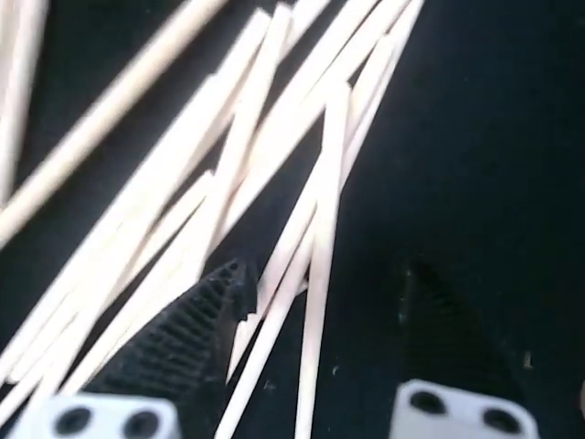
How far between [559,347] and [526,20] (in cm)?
10.9

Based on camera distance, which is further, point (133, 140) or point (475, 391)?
point (133, 140)

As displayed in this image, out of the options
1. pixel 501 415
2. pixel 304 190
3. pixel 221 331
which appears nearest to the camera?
pixel 501 415

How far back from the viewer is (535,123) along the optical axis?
11.9cm

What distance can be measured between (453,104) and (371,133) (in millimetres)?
24

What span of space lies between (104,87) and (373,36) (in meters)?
0.076

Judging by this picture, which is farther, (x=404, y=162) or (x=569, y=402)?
(x=569, y=402)

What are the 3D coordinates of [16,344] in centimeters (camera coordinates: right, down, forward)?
(-10.2, 4.5, 14.7)

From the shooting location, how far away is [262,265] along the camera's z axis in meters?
0.136

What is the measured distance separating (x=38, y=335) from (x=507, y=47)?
0.176m

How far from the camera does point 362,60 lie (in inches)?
4.48

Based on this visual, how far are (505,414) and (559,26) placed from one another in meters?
0.099

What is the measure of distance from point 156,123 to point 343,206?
0.199ft

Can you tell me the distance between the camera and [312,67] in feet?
0.377

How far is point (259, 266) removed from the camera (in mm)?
136

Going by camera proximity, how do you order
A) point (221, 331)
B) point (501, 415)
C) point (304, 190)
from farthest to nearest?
1. point (304, 190)
2. point (221, 331)
3. point (501, 415)

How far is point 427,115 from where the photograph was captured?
11.9 centimetres

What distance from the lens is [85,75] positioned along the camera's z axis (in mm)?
116

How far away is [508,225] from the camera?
130mm

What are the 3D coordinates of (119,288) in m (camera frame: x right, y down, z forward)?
(-0.062, 0.023, 0.140)

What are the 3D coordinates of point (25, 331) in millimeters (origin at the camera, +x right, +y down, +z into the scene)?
(-97, 39, 146)

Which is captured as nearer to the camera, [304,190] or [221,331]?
[221,331]

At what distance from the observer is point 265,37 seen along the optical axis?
4.42 inches
